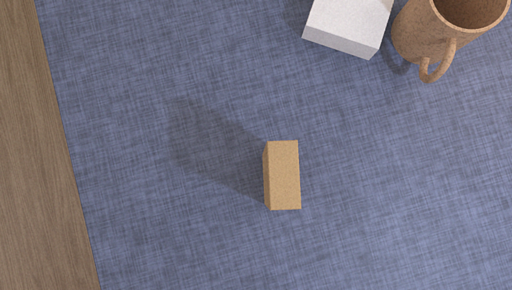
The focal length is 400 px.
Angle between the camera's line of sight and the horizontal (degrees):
84 deg
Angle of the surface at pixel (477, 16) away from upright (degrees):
1 deg
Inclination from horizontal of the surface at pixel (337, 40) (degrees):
90 deg
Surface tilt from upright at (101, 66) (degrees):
90 deg
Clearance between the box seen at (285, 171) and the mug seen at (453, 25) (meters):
0.181 m
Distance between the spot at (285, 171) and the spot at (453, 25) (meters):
0.236 m
